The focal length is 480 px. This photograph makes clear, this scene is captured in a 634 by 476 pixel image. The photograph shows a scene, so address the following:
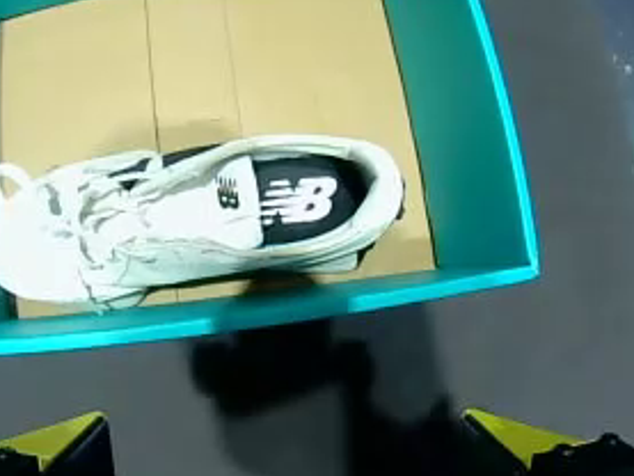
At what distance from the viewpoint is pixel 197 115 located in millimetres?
371

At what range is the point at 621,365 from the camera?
0.430 metres

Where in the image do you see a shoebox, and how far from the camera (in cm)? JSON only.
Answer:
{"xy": [470, 90], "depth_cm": 29.8}

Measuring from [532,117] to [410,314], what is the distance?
226 mm

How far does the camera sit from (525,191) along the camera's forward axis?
265 millimetres

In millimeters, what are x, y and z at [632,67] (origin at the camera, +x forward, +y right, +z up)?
(544, 444, 238)

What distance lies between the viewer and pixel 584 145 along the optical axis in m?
0.440

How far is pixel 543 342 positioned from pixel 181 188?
347 mm

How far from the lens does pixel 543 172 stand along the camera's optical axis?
427 millimetres

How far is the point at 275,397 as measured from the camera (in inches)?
14.50

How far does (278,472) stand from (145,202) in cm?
24.2

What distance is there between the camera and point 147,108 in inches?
14.34

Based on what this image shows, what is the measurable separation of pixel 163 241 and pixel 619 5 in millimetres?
684

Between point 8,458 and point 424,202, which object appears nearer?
point 8,458

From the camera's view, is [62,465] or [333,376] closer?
[62,465]

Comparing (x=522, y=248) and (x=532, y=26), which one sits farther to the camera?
(x=532, y=26)

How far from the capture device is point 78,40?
356 millimetres

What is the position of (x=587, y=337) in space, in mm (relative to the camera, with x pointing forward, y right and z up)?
(423, 270, -97)
